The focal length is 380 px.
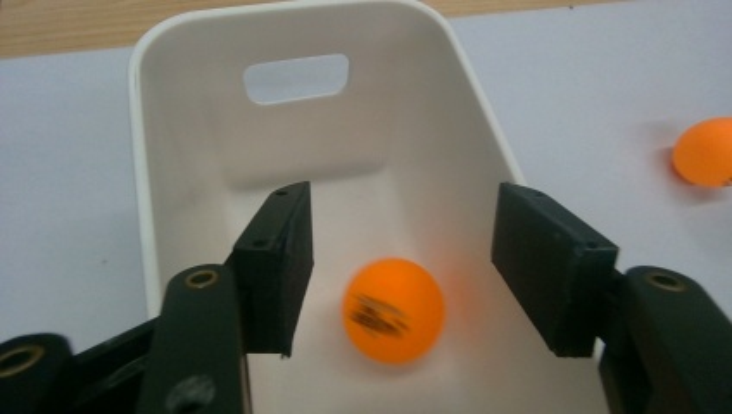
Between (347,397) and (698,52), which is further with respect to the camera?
(698,52)

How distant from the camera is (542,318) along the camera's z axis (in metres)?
0.077

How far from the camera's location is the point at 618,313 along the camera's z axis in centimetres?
6.7

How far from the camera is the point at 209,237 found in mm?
160

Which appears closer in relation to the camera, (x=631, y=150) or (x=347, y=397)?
(x=347, y=397)

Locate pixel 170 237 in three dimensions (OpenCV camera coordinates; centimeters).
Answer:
(-5.1, 0.8, 9.8)

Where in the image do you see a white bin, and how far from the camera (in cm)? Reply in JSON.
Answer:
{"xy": [199, 130], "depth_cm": 14.4}

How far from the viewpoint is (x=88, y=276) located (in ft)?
0.556

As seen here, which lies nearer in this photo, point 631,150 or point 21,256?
point 21,256

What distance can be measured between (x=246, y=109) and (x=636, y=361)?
14.3 centimetres

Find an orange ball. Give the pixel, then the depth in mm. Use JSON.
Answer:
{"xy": [392, 311], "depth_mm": 147}

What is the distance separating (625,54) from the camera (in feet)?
0.889

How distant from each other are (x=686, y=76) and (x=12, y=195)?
421mm

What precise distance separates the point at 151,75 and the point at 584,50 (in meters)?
0.282

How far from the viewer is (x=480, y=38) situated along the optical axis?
26.3cm

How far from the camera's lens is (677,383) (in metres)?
0.048

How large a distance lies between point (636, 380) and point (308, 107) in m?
0.139

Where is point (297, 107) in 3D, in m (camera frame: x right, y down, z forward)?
(-0.029, -0.042, 0.157)

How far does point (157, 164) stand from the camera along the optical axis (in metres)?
0.100
